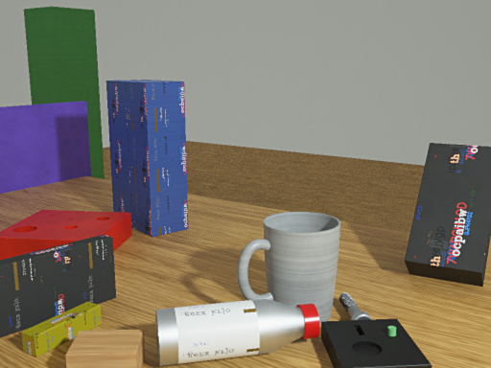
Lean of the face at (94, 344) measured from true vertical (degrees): 90
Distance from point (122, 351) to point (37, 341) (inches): 3
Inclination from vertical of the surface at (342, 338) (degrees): 90
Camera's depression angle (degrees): 12
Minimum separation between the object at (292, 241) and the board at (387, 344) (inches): 1
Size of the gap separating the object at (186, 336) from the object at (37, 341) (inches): 3
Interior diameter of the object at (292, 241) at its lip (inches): 3
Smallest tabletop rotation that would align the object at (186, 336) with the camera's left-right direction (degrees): 13
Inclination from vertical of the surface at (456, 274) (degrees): 49
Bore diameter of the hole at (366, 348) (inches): 1
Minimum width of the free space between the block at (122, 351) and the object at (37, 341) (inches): 1
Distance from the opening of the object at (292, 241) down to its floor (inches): 4
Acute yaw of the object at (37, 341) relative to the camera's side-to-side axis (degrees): 57
